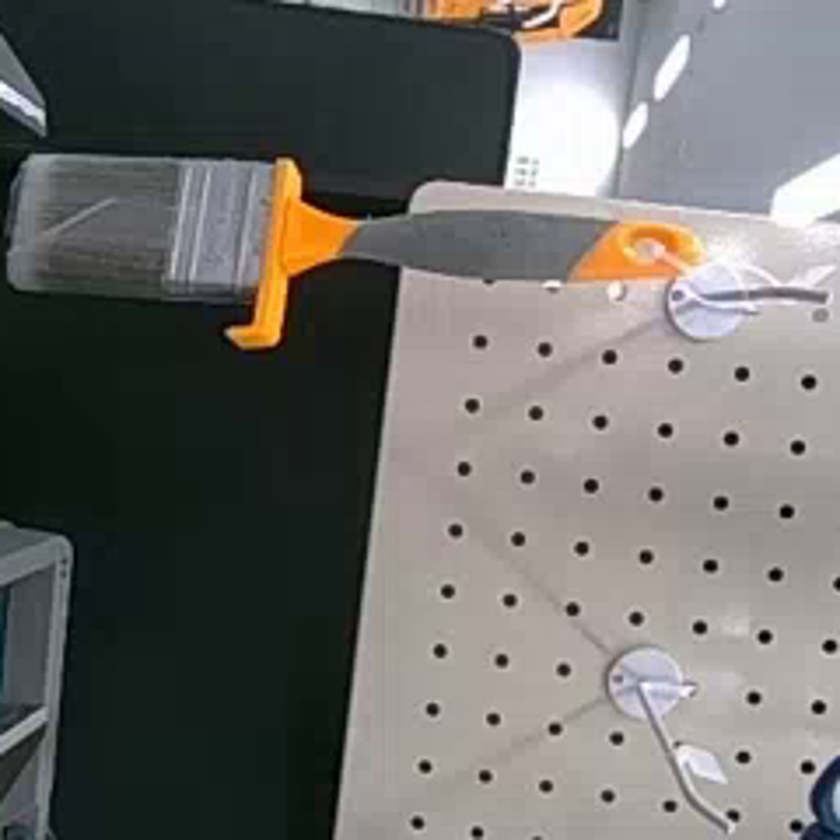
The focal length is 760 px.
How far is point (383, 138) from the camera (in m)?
0.380
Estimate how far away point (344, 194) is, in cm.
34.2
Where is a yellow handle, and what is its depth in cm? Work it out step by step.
Pixel: (645, 250)
Edge pixels: (593, 250), (701, 250)
Apparent size = 701 − 593 = 108 px
Actual size ≈ 3.6 cm
Depth = focal length × actual size ÷ apparent size = 760 × 3.6 ÷ 108 = 25.3 cm
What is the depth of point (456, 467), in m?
0.348
